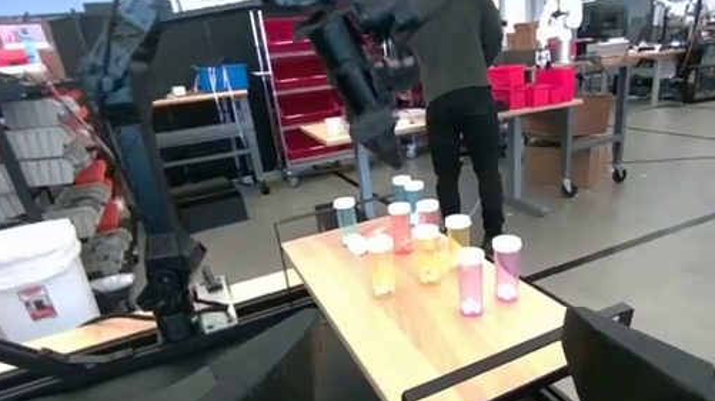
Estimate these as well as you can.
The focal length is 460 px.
The pink bottle at (507,243) sits 43.3cm from the camera.
With respect to the gripper tips, the lateral displacement of the pink bottle at (507,243) is 9.2cm to the right.
